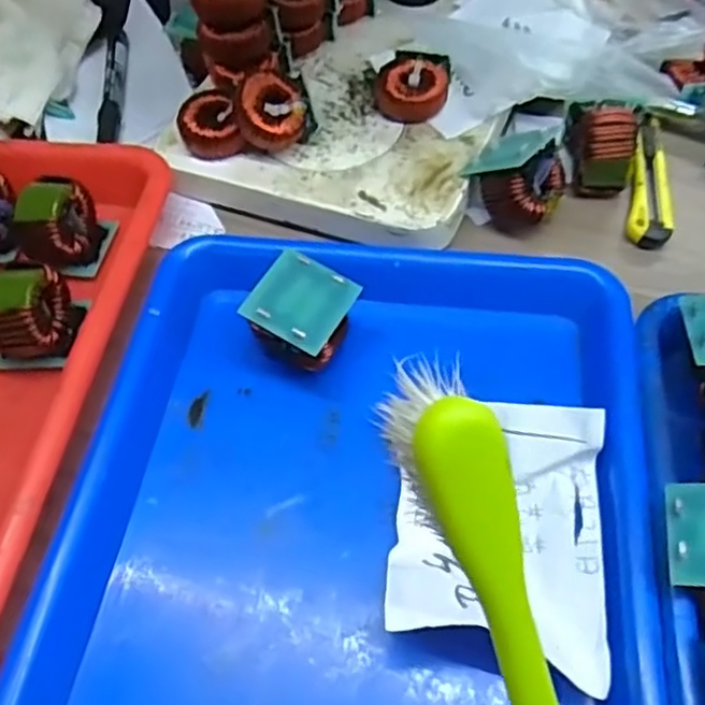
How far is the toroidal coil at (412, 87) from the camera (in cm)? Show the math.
Edge pixels: (374, 87), (448, 87)
Real size across the view: about 4.7 cm
Size in pixels = 448 - 374 = 74 px
Focal length: about 710 px
Depth = focal length * real size / size in pixels = 710 * 4.7 / 74 = 45.1 cm
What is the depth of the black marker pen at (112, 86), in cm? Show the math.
Edge pixels: (121, 30), (106, 143)
Real size across the view: about 8.3 cm
Size in pixels = sqrt((121 - 106)^2 + (143 - 30)^2) = 114 px
Depth = focal length * real size / size in pixels = 710 * 8.3 / 114 = 51.7 cm
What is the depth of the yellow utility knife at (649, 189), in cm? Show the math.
Edge pixels: (649, 114), (649, 249)
Real size across the view: about 8.4 cm
Size in pixels = 249 - 114 = 135 px
Depth = focal length * real size / size in pixels = 710 * 8.4 / 135 = 44.2 cm
